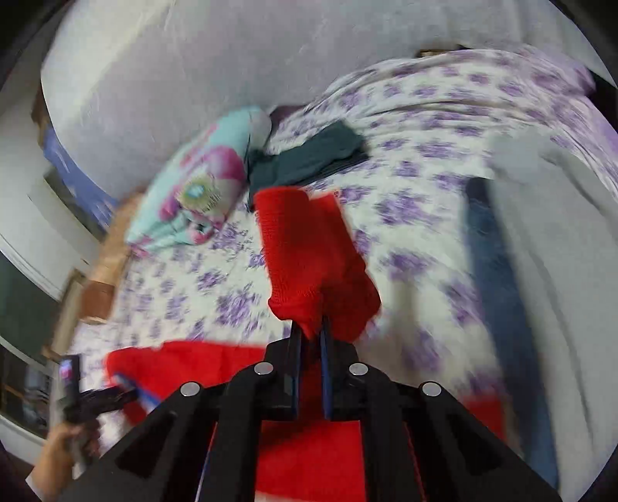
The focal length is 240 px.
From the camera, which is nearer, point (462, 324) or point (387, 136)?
point (462, 324)

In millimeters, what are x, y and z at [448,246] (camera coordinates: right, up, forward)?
(166, 20, 250)

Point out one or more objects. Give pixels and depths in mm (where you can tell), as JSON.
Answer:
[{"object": "pants", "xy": [304, 251], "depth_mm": 121}, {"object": "red cloth", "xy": [192, 366]}]

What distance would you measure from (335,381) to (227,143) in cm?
57.5

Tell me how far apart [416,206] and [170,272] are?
50.6 centimetres

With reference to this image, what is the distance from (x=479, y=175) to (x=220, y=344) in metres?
0.445

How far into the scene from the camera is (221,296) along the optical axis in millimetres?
361

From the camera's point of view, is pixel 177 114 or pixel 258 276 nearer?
pixel 258 276

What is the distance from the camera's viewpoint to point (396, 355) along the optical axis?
0.211 metres

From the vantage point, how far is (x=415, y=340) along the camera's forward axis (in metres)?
0.211

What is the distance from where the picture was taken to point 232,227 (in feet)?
1.481

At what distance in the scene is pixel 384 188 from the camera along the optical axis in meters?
0.349

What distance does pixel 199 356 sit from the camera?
273 millimetres

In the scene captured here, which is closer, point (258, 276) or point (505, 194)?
point (505, 194)

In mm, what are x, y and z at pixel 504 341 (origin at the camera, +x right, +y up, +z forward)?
(180, -73, 156)

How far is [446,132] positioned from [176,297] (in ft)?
2.029

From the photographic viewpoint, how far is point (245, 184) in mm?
518

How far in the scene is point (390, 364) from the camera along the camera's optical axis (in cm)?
20.9
